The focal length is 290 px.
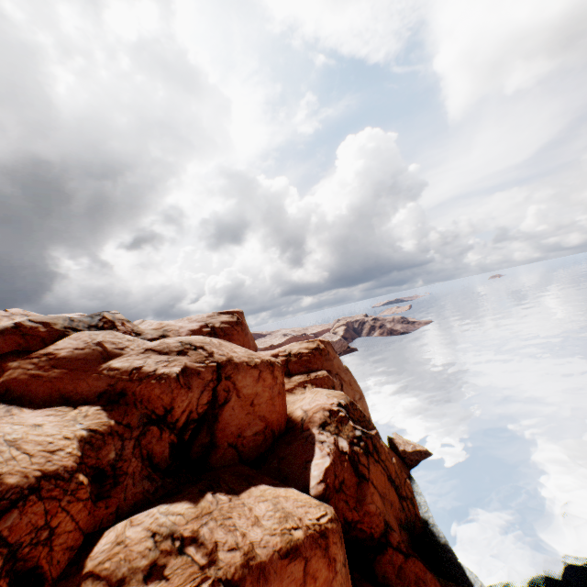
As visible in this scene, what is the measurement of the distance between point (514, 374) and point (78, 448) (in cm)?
7863

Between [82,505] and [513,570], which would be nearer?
[82,505]

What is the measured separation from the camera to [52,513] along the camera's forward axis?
13773 mm

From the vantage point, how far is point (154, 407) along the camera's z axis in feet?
73.0

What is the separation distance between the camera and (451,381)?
70062mm

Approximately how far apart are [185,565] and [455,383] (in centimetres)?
6910

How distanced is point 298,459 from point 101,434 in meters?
15.6

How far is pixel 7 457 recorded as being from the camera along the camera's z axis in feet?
45.7

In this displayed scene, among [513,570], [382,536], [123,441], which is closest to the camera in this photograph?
[123,441]

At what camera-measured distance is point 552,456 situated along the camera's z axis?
3803 centimetres

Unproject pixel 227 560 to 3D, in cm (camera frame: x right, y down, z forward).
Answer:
(-337, 1354, 1487)

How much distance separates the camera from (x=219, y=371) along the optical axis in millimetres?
27359

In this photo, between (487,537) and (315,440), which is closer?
(315,440)

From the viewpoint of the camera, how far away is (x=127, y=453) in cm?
1950

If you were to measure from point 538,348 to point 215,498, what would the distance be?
9091 centimetres

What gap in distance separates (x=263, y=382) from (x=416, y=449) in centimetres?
2914

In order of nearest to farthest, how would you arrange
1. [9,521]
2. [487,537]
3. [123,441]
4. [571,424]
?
[9,521] < [123,441] < [487,537] < [571,424]

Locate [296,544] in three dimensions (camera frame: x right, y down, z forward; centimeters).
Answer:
(18, 1432, 1675)

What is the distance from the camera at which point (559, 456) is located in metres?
37.7

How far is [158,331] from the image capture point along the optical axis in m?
32.2

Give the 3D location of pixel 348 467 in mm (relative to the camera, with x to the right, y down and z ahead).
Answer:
(4733, 15073, 25453)

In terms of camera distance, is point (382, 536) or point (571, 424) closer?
point (382, 536)

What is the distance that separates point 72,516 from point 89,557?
6.67ft
